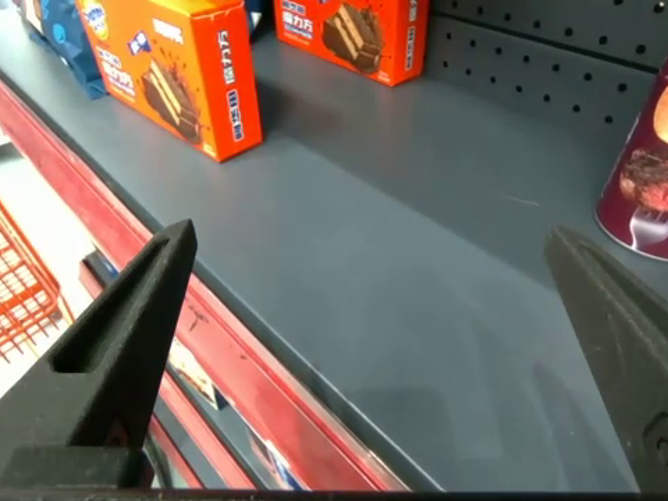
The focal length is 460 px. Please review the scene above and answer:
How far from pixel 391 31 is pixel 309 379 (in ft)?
1.08

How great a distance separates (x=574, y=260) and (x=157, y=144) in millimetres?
350

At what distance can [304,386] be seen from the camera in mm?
231

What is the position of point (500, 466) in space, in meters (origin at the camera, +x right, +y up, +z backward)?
(0.072, -0.094, -0.195)

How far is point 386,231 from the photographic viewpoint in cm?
29.7

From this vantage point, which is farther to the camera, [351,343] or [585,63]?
[585,63]

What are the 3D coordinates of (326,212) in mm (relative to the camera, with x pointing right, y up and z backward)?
(-5, 26, -312)

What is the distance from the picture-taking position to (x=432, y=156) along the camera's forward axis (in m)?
0.35

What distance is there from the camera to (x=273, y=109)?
0.41 metres

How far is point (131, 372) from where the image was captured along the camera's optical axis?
0.276ft

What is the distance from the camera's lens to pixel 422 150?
357 millimetres

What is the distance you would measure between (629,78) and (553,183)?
0.11 metres

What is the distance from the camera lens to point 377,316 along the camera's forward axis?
9.92 inches

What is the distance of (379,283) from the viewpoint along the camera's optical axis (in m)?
0.27

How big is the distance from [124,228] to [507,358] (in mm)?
272

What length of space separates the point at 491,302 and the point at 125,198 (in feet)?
0.87

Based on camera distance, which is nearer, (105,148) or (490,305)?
(490,305)

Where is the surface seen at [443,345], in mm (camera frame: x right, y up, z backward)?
(58, -50, -238)

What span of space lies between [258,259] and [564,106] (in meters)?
0.29

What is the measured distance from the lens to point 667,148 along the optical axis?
9.46 inches

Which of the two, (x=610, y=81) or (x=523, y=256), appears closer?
(x=523, y=256)
